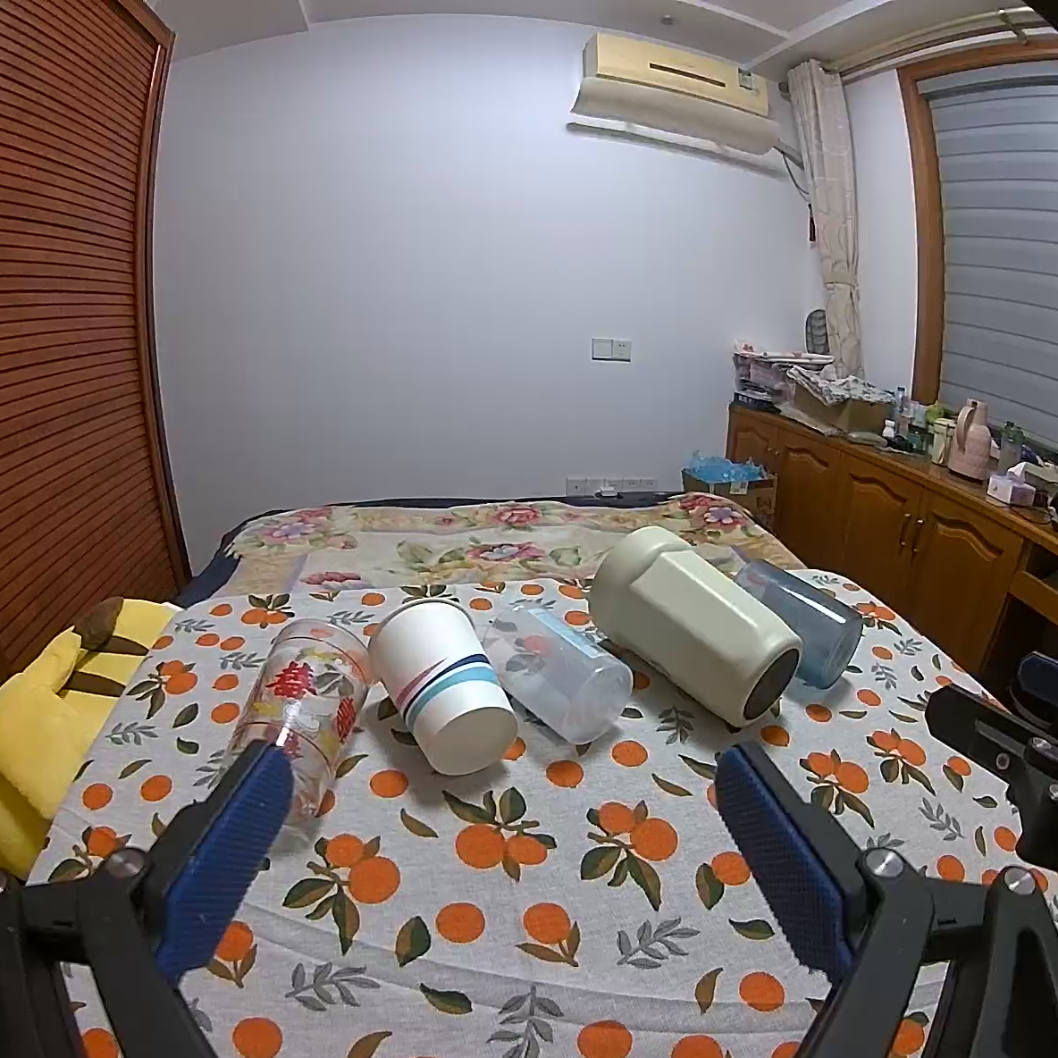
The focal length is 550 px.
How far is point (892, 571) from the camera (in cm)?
140.2
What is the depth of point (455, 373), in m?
2.049
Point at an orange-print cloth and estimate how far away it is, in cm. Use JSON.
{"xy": [542, 950], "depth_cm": 19.3}
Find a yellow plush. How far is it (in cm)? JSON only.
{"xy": [100, 650], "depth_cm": 50.6}
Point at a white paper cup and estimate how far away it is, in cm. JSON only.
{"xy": [428, 655], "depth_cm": 29.1}
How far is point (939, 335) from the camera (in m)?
1.415
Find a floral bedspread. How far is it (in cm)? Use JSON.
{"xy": [343, 546], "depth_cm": 122.1}
